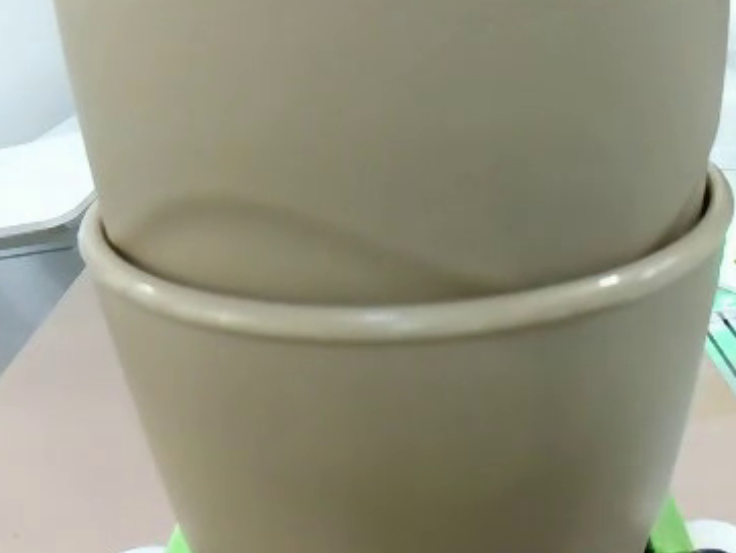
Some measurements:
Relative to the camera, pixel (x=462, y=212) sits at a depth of 6.3 cm.
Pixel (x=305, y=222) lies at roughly 6.5 cm from the camera.
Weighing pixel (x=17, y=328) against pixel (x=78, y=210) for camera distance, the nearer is pixel (x=78, y=210).
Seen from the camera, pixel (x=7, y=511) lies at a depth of 46.1 cm.
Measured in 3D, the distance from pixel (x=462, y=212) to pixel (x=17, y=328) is 222.2 cm.
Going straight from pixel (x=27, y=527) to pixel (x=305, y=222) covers 47.7 cm.
